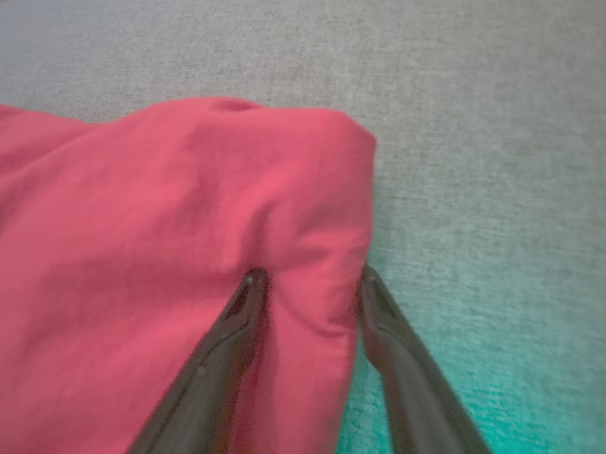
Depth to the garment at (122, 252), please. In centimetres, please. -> It's 9.4 cm away.
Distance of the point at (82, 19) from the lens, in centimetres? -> Roughly 22.1 cm.
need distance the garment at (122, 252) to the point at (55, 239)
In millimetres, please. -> It comes to 26 mm.
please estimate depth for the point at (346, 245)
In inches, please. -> Approximately 3.6 in.
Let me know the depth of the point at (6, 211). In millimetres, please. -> 111 mm or so.
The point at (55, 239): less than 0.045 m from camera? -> no
